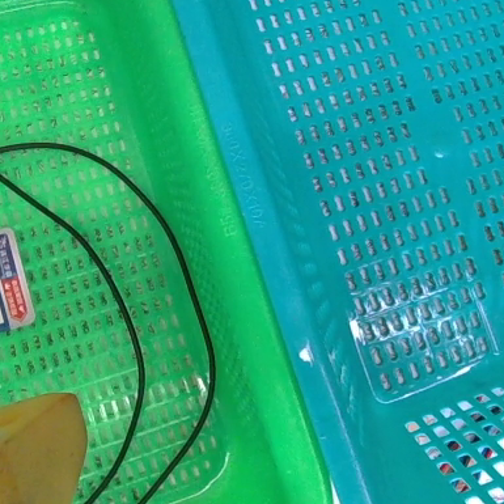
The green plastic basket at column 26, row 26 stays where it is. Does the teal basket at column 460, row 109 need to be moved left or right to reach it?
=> Left
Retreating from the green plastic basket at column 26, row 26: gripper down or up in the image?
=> Down
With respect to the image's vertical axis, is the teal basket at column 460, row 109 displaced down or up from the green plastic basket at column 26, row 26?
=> Down
